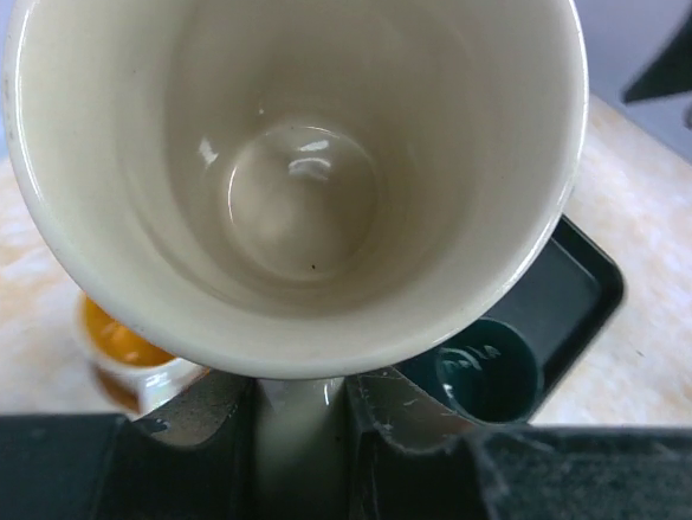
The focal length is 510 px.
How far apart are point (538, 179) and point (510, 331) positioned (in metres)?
0.376

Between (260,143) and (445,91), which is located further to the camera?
(260,143)

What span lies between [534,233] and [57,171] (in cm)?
7.6

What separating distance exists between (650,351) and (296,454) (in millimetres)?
577

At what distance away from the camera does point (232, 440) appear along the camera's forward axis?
0.072 m

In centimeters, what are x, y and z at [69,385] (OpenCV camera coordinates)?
(-23.6, 10.7, 41.4)

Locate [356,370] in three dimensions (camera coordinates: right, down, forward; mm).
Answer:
(1, 16, 74)

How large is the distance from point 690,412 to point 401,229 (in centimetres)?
56.3

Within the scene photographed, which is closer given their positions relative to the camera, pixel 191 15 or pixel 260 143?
pixel 191 15

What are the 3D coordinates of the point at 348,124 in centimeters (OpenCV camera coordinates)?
(0.0, -3.7, 14.2)

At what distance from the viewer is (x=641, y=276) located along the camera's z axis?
602 mm

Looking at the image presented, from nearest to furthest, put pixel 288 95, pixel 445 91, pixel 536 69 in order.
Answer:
1. pixel 536 69
2. pixel 445 91
3. pixel 288 95

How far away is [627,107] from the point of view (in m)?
0.709

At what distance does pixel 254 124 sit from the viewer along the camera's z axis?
0.140 meters

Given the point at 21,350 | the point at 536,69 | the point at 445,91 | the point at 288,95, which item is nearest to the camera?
the point at 536,69

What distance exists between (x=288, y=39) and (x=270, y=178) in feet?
0.130

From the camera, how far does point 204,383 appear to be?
0.093 meters

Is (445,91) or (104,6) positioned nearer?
(104,6)

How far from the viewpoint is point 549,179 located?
82mm

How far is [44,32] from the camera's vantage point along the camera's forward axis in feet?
0.254

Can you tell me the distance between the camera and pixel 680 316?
0.593m

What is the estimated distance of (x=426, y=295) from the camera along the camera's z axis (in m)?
0.085

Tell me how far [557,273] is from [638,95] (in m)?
0.196
